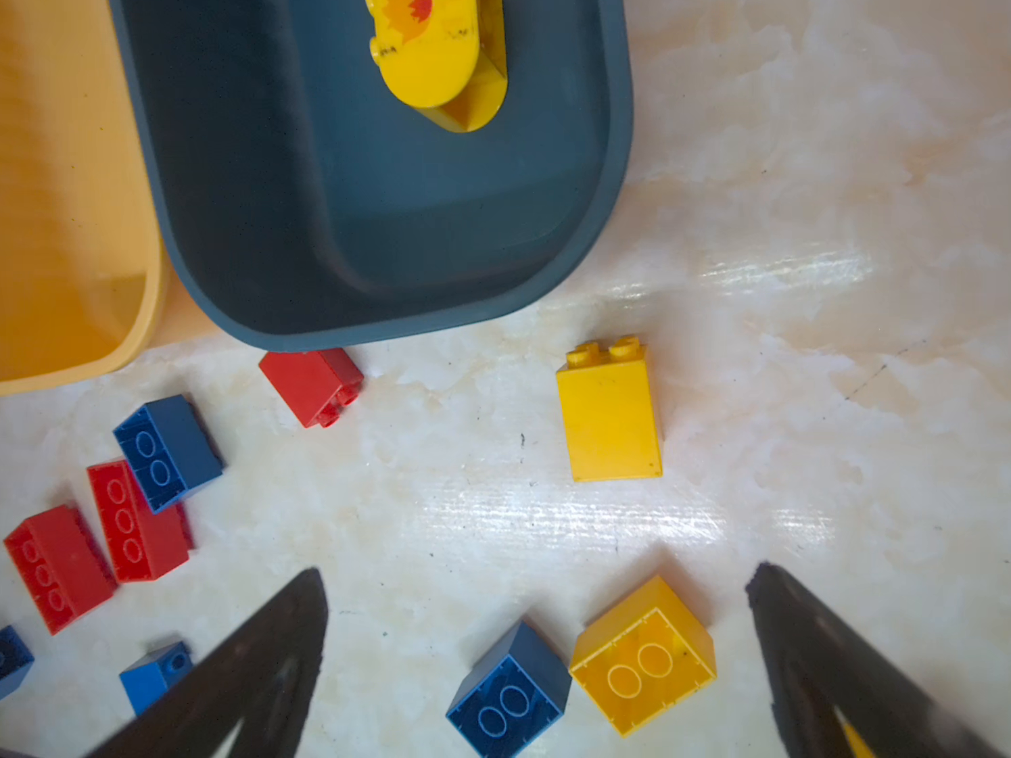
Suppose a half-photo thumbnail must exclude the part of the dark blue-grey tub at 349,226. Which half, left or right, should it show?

right

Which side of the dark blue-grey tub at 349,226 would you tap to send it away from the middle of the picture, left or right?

right

